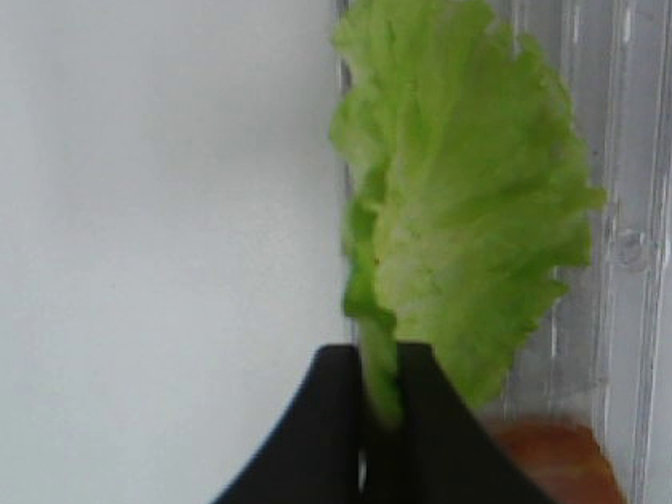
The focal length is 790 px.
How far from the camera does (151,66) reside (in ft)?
0.578

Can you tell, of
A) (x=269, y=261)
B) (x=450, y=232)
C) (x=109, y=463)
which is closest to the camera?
(x=450, y=232)

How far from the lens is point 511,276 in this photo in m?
0.176

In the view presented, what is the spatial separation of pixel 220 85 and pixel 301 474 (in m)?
0.114

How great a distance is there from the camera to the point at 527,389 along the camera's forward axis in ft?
0.648

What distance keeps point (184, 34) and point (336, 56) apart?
3.4cm

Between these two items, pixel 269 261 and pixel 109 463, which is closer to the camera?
pixel 269 261

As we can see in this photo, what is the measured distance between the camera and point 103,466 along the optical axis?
213 millimetres

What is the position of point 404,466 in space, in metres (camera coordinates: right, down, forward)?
(0.008, 0.025, 0.094)

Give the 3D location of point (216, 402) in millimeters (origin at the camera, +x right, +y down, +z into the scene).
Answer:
(-30, 38, 206)

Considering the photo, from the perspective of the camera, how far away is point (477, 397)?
0.190m

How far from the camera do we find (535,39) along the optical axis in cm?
17.1

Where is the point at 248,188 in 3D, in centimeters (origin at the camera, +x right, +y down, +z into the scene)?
(-2.0, -1.5, 18.6)

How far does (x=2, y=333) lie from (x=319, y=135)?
0.093 meters

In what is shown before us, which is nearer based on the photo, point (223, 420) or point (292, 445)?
point (292, 445)

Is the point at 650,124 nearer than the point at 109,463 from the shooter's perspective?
Yes

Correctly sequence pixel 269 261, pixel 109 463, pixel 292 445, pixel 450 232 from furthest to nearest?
1. pixel 109 463
2. pixel 269 261
3. pixel 450 232
4. pixel 292 445

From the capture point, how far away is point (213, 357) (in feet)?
0.661

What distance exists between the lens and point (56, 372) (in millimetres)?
204

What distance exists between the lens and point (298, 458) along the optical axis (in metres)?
0.087

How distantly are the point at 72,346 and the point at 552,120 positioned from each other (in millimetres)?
127

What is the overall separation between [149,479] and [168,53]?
11.1 cm

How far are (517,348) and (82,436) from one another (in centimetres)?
11.2
